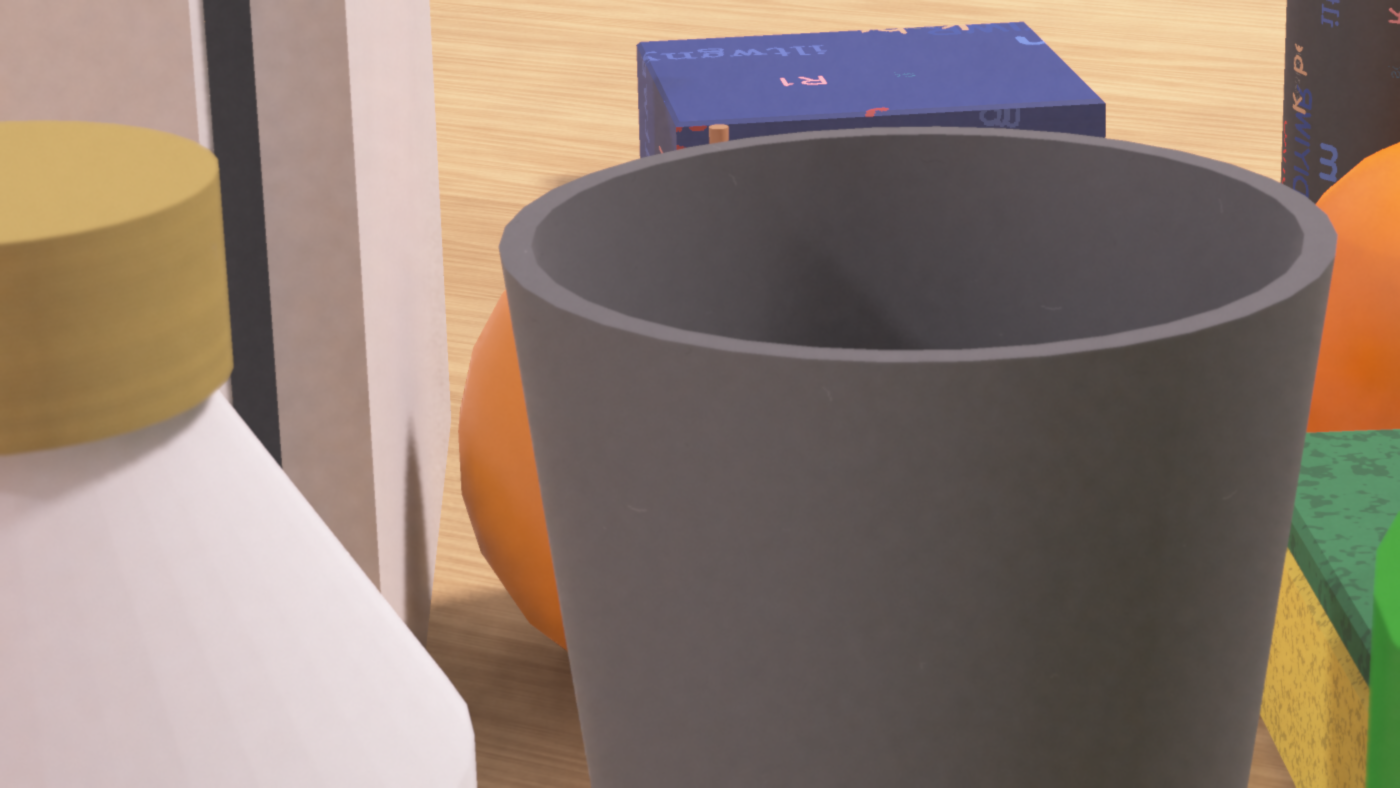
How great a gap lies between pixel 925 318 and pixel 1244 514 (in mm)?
61

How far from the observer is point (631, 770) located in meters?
0.307

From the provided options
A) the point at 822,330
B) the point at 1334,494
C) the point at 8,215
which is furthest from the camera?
the point at 1334,494

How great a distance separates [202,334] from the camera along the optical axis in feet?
0.676

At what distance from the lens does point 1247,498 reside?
29.3 cm

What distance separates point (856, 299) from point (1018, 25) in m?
0.357

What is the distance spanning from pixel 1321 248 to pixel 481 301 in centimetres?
33.1

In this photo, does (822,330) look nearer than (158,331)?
No

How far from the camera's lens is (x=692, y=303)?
33.9 cm

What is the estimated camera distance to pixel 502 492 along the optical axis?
42.6 centimetres

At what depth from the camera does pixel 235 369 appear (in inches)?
15.66

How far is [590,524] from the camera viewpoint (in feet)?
0.978

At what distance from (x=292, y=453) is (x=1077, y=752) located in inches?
4.69

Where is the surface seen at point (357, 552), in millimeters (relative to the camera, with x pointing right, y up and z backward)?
(-39, -18, -382)

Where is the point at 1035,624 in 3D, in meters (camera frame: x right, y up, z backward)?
(0.029, -0.020, -0.285)

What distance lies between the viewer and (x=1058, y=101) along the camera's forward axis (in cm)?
63.2

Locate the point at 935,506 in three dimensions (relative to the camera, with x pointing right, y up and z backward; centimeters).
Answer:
(2.0, -0.9, -27.9)

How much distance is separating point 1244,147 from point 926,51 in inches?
3.14

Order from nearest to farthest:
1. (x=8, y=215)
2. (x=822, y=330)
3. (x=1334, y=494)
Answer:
(x=8, y=215) → (x=822, y=330) → (x=1334, y=494)

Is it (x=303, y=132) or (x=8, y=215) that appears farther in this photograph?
(x=303, y=132)

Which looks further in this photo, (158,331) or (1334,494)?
(1334,494)

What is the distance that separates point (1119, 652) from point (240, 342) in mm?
149

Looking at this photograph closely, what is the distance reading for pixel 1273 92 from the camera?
0.753 metres
